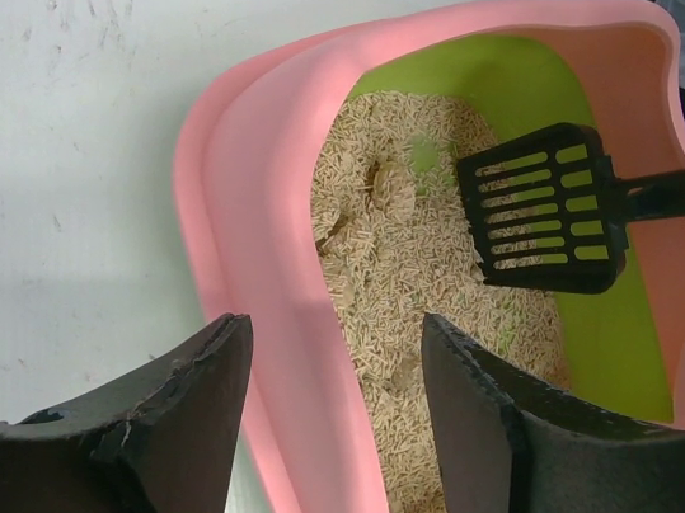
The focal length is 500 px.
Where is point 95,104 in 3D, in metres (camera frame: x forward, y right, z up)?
(0.279, -0.140, 0.086)

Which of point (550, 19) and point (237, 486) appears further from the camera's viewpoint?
point (237, 486)

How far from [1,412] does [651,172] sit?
1.253ft

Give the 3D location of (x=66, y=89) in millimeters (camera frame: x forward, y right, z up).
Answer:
(273, -154, 93)

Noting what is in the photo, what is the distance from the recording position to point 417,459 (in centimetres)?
32.2

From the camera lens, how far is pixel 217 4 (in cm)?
31.1

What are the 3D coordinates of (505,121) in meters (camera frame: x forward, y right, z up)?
(0.369, 0.120, 0.100)

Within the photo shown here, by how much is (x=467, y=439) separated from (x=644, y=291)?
0.964 feet

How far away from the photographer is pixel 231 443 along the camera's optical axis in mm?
125

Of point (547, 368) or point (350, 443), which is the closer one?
point (350, 443)

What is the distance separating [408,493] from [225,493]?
236 millimetres

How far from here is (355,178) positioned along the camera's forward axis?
0.322 m

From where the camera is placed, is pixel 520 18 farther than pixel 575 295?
No

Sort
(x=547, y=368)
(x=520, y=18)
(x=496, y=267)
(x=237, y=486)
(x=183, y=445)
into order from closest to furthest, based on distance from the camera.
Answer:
(x=183, y=445) → (x=520, y=18) → (x=237, y=486) → (x=496, y=267) → (x=547, y=368)

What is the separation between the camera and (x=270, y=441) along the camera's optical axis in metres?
0.220

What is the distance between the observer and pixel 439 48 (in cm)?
29.7

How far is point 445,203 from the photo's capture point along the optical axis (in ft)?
1.193

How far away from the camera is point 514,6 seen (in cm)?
21.8

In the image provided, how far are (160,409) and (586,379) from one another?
0.377m

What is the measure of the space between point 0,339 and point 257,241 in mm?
169

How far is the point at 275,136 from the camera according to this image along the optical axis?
0.174 m

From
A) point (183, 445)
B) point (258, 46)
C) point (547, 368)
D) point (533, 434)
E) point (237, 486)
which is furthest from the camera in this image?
point (547, 368)

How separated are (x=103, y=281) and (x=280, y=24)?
0.197 meters
